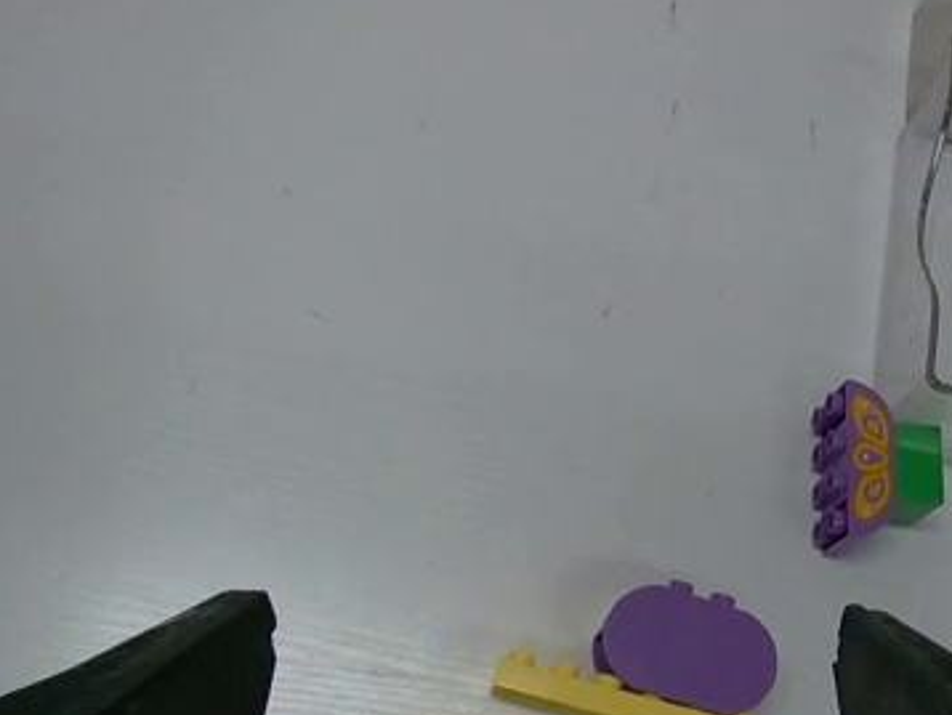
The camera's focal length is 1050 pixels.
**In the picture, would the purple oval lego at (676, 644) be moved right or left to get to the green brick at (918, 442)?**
Right.

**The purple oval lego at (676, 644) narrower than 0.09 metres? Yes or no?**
Yes.

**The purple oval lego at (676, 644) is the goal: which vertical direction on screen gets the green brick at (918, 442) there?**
Down.

